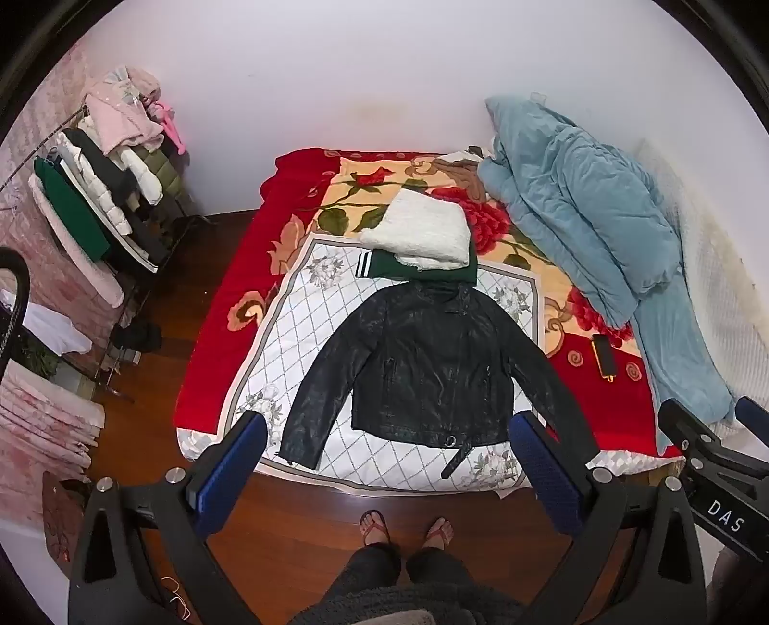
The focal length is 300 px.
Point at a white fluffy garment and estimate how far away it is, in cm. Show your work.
Position in the image: (426, 231)
Edge pixels: (381, 219), (469, 245)
Span in the image = √((469 − 381)² + (245 − 219)²) = 92 px
Real span ≈ 26.5 cm
Distance from the camera = focal length × real span ÷ span in the image = 300 × 26.5 ÷ 92 = 86.4 cm
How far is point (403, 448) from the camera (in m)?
0.619
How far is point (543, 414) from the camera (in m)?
0.628
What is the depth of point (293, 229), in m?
1.013
